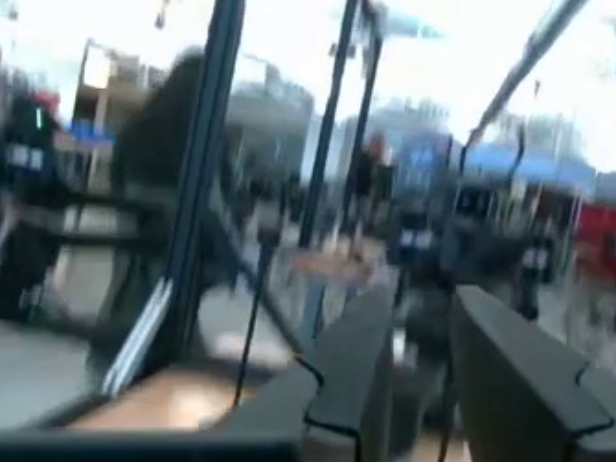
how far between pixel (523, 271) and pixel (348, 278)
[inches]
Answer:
55.0 inches
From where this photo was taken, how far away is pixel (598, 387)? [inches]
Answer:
2.5 inches
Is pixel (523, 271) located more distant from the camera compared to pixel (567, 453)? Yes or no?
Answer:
Yes
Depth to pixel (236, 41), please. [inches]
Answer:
31.3 inches
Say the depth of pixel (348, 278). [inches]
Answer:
78.3 inches
